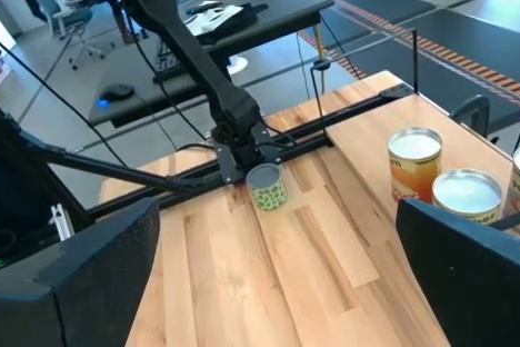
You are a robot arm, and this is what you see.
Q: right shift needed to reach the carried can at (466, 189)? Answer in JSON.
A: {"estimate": true}
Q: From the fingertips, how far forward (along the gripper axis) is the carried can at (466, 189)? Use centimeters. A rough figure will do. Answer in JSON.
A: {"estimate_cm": 27}
